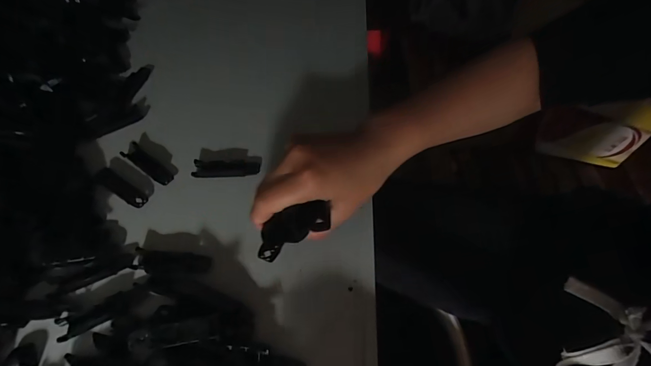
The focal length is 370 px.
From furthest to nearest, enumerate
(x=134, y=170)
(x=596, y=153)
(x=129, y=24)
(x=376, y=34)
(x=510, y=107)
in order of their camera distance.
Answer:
(x=376, y=34)
(x=596, y=153)
(x=129, y=24)
(x=134, y=170)
(x=510, y=107)

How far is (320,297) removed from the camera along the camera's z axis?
301 millimetres

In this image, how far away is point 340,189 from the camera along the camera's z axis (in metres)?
0.28

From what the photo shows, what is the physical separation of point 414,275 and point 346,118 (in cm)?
21.6

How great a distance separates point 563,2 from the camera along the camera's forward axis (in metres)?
0.70

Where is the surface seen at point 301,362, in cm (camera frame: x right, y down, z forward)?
(-1.8, 13.2, 26.9)

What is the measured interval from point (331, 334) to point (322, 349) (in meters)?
0.01

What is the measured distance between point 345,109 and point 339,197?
7.98 inches

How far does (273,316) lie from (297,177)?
0.12 meters

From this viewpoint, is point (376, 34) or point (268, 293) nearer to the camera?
point (268, 293)

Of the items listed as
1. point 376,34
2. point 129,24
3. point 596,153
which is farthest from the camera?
point 376,34

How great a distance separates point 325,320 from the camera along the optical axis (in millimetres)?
292

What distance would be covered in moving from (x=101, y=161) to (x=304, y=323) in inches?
10.57

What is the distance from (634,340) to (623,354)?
0.046 ft

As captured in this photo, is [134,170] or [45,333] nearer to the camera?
[45,333]

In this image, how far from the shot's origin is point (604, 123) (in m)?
0.62

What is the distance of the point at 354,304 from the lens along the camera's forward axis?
0.30 meters

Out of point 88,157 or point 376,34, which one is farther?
point 376,34

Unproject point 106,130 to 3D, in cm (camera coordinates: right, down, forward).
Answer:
(-23.8, -5.7, 39.7)

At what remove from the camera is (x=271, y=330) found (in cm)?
28.3

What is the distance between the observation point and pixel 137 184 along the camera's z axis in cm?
36.1

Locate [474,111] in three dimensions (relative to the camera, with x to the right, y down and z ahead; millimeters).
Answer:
(131, -63, 322)

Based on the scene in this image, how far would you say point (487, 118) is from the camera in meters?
0.33
